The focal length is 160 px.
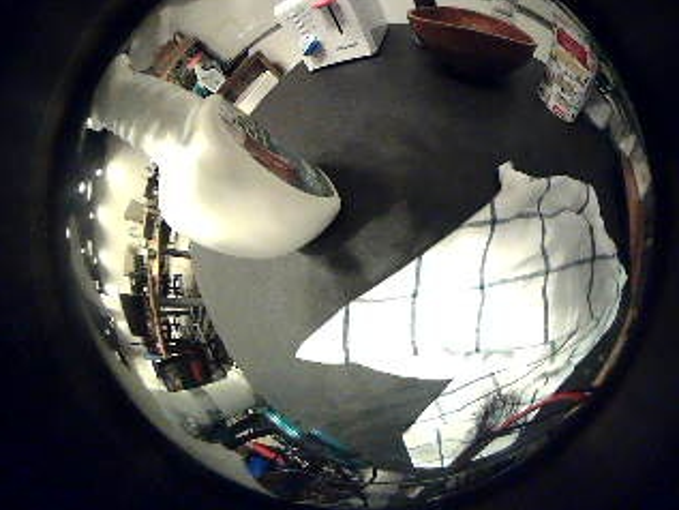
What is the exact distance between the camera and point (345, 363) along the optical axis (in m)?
0.125

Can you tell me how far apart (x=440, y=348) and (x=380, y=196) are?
14.8 centimetres

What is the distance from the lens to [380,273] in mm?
143

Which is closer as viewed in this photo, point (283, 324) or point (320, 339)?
point (320, 339)

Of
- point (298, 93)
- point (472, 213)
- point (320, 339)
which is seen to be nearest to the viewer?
point (472, 213)

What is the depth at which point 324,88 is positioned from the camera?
0.188 meters

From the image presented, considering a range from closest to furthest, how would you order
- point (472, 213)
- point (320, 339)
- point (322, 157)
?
1. point (472, 213)
2. point (320, 339)
3. point (322, 157)

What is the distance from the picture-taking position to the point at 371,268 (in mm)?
147

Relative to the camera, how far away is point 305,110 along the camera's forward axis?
202 millimetres

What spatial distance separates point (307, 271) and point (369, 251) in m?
0.073

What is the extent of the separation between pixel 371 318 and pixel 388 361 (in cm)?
4.6

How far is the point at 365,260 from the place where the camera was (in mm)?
150

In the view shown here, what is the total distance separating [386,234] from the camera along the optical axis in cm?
14.2

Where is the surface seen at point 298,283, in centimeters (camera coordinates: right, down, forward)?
(-4.6, 3.3, 18.4)

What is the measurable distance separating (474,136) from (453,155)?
0.131 feet

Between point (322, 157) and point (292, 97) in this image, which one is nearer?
point (322, 157)

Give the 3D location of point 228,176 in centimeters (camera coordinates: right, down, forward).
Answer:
(-5.6, -3.4, 6.4)

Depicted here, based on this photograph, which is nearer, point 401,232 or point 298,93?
point 401,232

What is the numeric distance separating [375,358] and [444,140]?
0.220 metres

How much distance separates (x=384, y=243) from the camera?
142 mm

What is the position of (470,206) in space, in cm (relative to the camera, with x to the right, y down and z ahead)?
(11.3, -3.7, 10.7)

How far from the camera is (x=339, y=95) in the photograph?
6.82 inches

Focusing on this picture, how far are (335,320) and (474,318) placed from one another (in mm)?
114
